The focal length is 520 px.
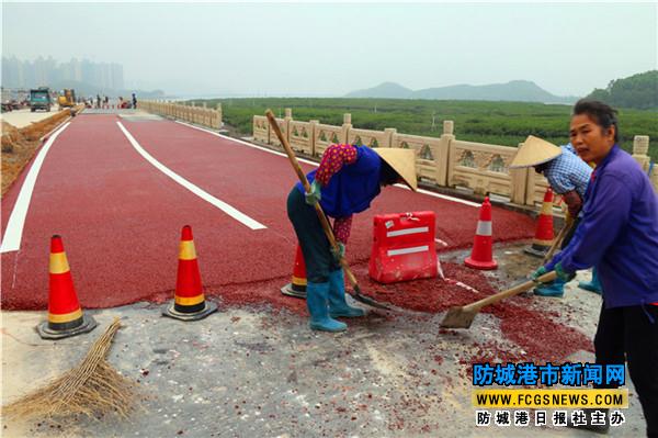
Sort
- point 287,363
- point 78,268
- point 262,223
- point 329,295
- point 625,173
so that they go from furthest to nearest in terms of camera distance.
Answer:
point 262,223
point 78,268
point 329,295
point 287,363
point 625,173

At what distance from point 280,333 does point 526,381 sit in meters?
1.78

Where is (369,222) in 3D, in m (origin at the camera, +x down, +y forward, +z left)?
(0.05, 7.29, -0.56)

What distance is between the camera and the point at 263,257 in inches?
225

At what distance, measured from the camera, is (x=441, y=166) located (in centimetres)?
952

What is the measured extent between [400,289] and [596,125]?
278 cm

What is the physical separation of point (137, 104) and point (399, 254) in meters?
52.2

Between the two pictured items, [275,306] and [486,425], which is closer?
[486,425]

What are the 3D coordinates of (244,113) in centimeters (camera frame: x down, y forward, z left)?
(-871, 4306, 704)

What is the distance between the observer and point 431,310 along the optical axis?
449 cm

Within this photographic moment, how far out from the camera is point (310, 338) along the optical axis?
3.91 m

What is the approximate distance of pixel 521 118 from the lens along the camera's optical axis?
137ft

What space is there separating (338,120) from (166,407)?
3595cm

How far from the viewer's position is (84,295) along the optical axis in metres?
4.58

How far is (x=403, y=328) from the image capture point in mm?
4129

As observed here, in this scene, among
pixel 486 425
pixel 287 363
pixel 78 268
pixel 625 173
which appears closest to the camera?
pixel 625 173

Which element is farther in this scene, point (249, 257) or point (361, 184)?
point (249, 257)

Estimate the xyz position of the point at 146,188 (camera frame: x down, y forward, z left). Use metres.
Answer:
(-0.58, 9.77, 3.43)

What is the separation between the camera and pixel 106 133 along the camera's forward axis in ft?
72.8

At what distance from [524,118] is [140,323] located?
42.5 m

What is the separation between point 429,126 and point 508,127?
4.82 meters

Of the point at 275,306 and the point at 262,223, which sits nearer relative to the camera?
the point at 275,306

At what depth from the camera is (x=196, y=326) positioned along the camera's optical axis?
4.07 metres
